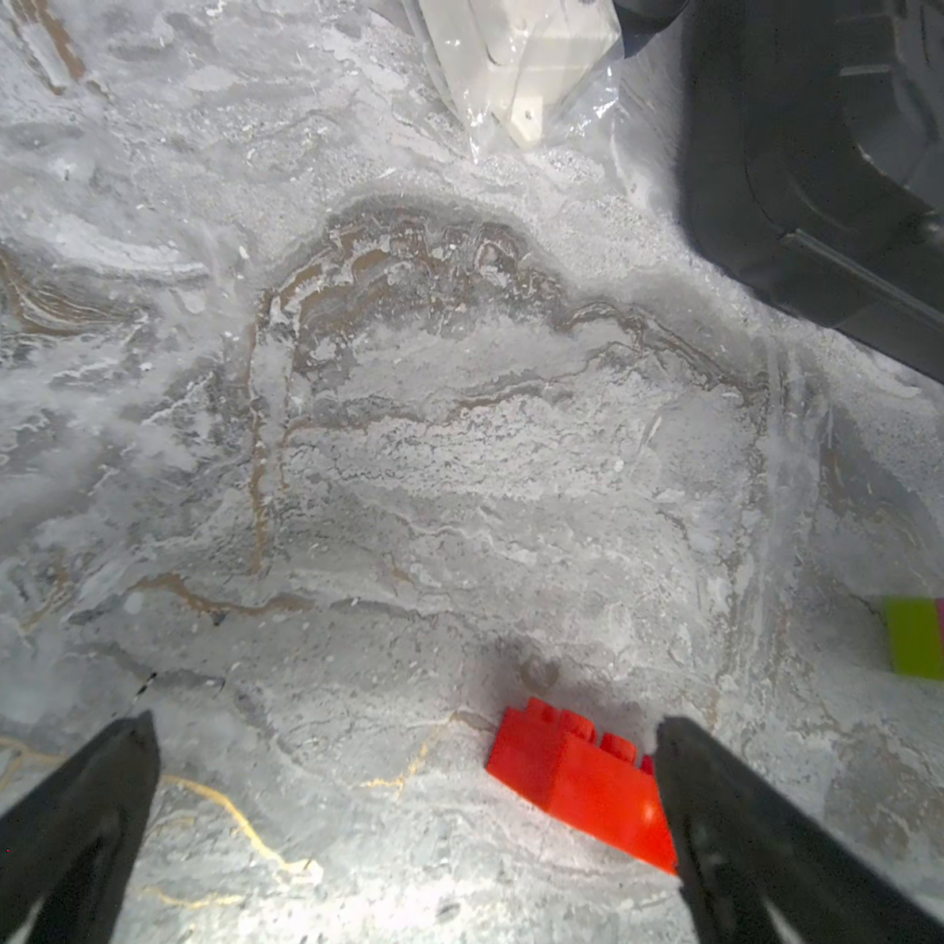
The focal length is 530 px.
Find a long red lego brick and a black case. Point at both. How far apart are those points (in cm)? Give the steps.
Long red lego brick: pixel (588, 784), depth ≈ 14.0 cm
Black case: pixel (926, 193), depth ≈ 17.9 cm
Gap in the image plane ≈ 20.7 cm
Depth gap = 17.9 - 14.0 = 3.9 cm
Total distance = sqrt(gap in the image plane^2 + depth gap^2) = sqrt(20.7^2 + 3.9^2) = 21.1 cm
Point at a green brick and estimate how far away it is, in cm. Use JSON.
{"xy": [911, 612], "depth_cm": 23.2}
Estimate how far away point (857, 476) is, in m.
0.25
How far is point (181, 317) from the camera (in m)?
0.15
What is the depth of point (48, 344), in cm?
14.1
